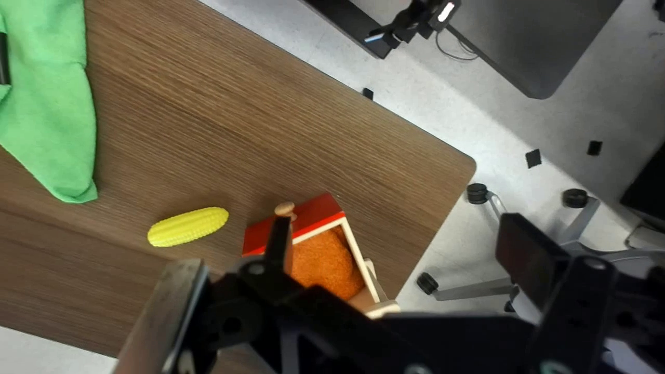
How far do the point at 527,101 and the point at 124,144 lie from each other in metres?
1.313

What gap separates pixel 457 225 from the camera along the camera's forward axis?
1.444 metres

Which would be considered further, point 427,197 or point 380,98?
point 380,98

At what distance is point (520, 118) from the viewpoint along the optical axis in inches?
53.26

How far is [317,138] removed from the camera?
1.507ft

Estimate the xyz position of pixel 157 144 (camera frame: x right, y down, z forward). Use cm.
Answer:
(-20.1, -5.0, 43.4)

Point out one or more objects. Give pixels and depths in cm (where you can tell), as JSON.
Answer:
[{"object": "round wooden knob", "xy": [284, 209]}, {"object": "brown table", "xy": [364, 150], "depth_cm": 47.3}]

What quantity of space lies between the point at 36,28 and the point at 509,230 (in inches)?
18.81

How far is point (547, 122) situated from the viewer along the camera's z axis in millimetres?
1370

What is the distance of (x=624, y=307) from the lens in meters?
0.112

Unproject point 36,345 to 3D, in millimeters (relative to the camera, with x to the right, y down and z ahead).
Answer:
(-974, 516, 1252)

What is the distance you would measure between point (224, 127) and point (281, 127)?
6.5 cm

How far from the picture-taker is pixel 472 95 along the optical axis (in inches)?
51.36

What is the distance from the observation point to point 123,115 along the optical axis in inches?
16.59

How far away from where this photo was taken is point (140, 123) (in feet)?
1.396

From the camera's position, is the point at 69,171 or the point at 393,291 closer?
the point at 69,171

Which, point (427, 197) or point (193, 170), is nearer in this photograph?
point (193, 170)

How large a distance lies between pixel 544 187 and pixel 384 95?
0.722 meters
